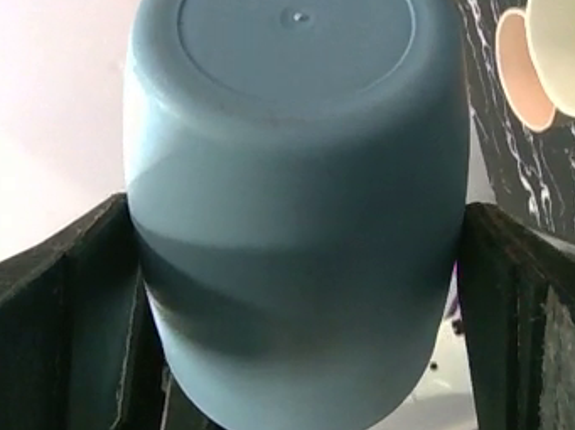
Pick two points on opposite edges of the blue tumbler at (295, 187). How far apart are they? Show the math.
Real size ~ 6.0 cm
Edges: (127, 187), (464, 187)
Apparent size = 464 - 127 = 337 px
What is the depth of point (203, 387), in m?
0.146
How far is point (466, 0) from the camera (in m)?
0.770
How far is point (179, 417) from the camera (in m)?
0.187
